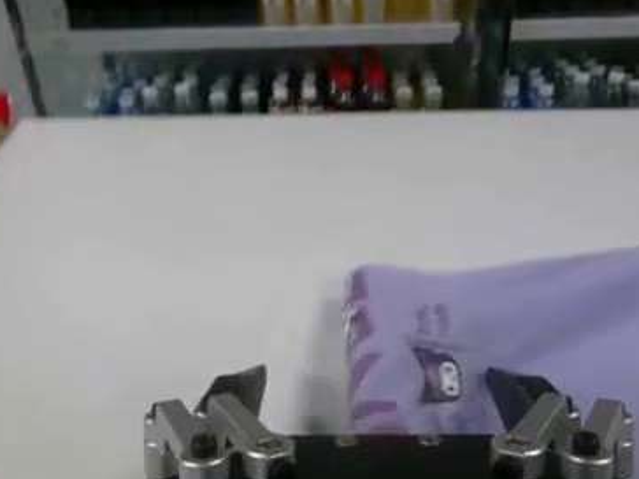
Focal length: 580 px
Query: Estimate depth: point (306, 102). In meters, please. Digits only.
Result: 1.36
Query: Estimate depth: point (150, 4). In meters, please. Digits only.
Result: 1.28
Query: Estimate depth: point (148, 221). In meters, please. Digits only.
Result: 0.40
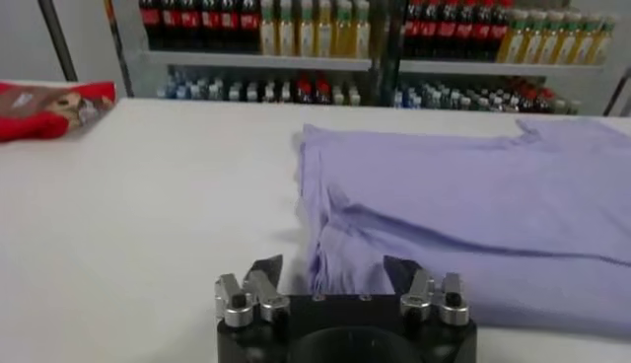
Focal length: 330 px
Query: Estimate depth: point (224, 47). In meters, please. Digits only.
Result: 1.26
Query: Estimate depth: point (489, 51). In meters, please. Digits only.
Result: 1.34
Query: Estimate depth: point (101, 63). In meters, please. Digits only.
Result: 1.83
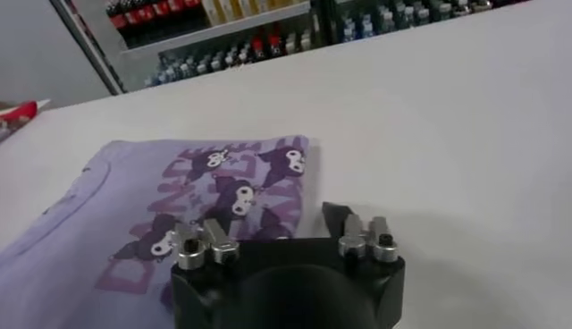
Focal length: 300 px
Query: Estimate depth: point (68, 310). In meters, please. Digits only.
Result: 0.23
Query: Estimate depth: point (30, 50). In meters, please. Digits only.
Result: 2.04
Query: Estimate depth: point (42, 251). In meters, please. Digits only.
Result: 0.28
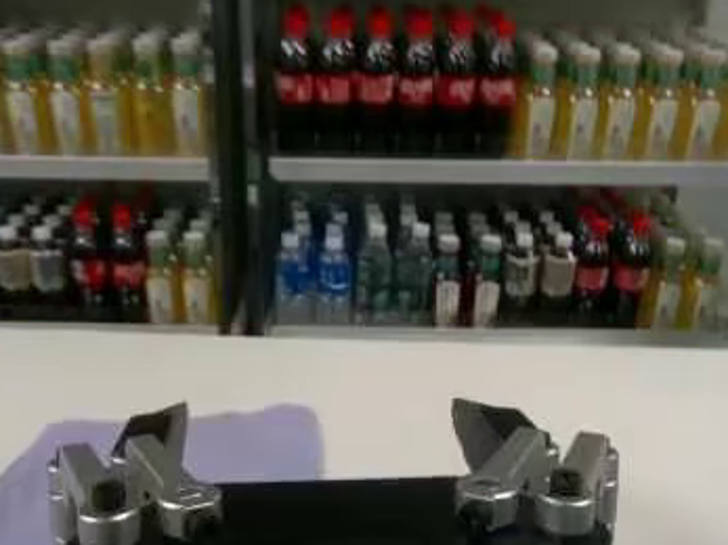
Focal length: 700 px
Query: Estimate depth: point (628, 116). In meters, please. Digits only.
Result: 1.27
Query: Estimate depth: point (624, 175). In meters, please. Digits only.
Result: 1.27
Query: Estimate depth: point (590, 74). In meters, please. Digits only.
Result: 1.24
